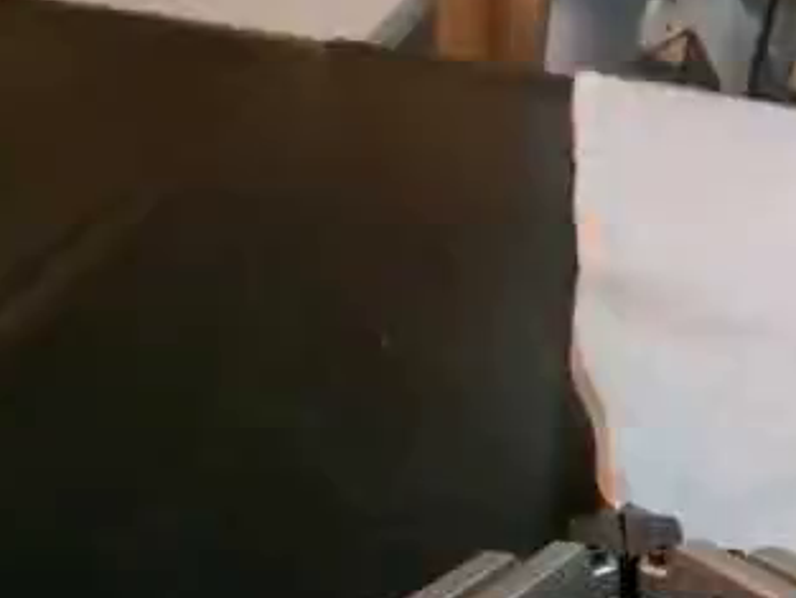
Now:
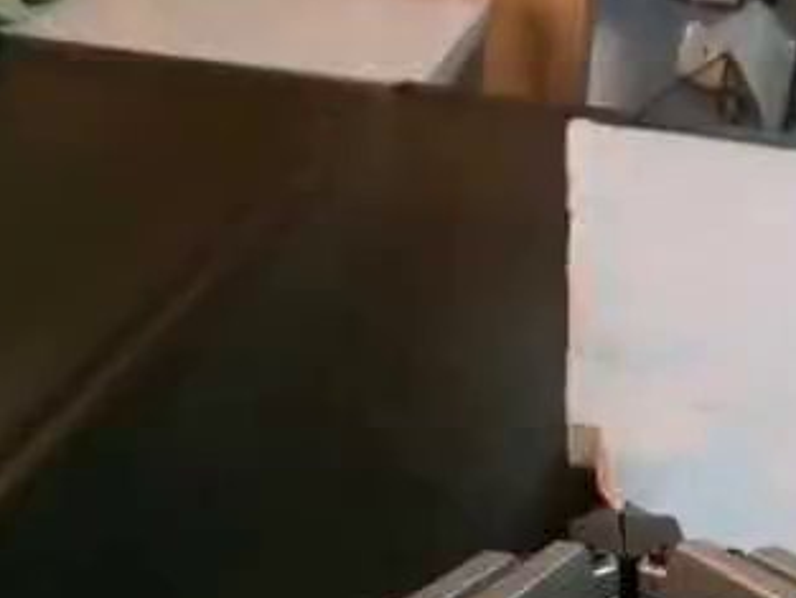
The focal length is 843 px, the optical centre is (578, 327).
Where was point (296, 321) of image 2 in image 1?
[196, 306]
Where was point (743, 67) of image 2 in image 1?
[705, 45]
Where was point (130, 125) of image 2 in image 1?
[25, 78]
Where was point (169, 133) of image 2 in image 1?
[70, 88]
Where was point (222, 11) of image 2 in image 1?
out of view
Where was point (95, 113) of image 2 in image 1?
out of view
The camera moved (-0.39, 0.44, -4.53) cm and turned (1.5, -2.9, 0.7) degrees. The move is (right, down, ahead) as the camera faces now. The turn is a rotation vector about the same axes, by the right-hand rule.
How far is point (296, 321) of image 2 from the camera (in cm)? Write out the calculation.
Match in image 1: (196, 306)
Lens distortion: small
With the camera's turn undone = (196, 306) rotated by (-1.5, 2.9, -0.7) degrees = (246, 333)
Parallax in x = 246 − 296 = -50 px
Pixels from centre = 246 − 578 = -332 px
Depth = (focal length × move right − pixels from centre × move ahead) / parallax = (843 × (-0.39) − (-332) × (-4.53)) / (-50) = (-328.77 − 1503.96) / (-50) = -1832.73 / (-50) = 36.7 cm
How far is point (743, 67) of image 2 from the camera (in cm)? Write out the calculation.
Match in image 1: (705, 45)
Lens distortion: small
With the camera's turn undone = (705, 45) rotated by (-1.5, 2.9, -0.7) degrees = (744, 65)
Parallax in y = 65 − 67 = -2 px, too small to triangulate
Depth ≈ 341.0 cm
